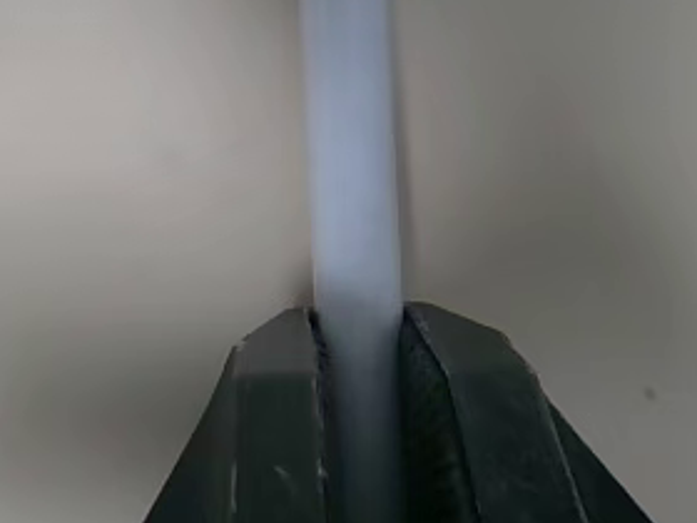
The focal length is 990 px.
Operator: is the surface at [486, 474] more distant from the lens than the surface at [429, 200]
Write 1 for yes and 0 for no.
Robot: 0
Operator: is the surface at [344, 58] further away than 50 millimeters from cam
Write 1 for yes and 0 for no.
Robot: 1
Operator: Give me the depth of the surface at [404, 53]. Tell me briefly.
Robot: I'd say 111 millimeters.
Operator: Let me know whether the surface at [516, 514] is farther from the camera than 200 millimeters. Write 1 for yes and 0 for no.
Robot: 0
Operator: Depth reading at the surface at [93, 80]? Tell me briefly.
Robot: It's about 107 millimeters away.
Operator: Is the surface at [215, 143] in excess of 70 millimeters from the lens? Write 1 for yes and 0 for no.
Robot: 1
